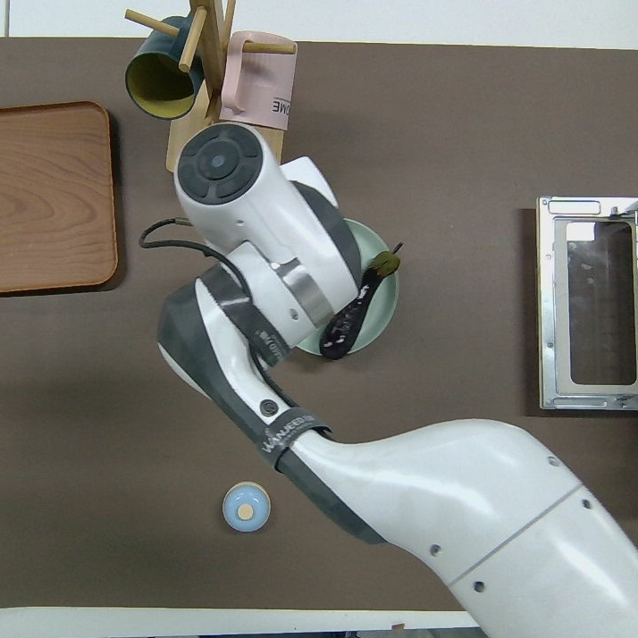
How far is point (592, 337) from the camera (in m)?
0.845
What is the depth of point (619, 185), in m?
0.875
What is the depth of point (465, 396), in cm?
84.7
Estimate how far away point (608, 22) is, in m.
0.894
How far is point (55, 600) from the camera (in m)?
0.816
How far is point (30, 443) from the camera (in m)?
0.837
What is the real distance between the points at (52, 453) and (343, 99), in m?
0.645
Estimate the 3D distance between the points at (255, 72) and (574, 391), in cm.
57.4
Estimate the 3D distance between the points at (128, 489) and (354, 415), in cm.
32.5
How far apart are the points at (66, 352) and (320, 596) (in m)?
0.478
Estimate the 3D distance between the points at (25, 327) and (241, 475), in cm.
36.2
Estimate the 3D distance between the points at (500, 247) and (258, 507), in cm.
49.3
